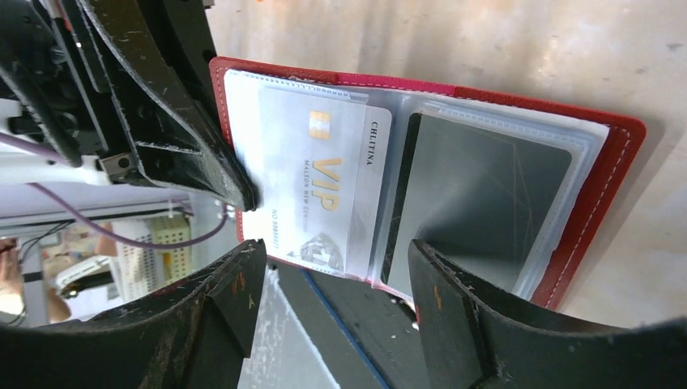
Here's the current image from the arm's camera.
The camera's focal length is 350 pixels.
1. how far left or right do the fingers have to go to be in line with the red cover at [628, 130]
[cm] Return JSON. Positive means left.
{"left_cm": -9}
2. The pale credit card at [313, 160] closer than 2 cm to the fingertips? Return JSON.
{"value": false}
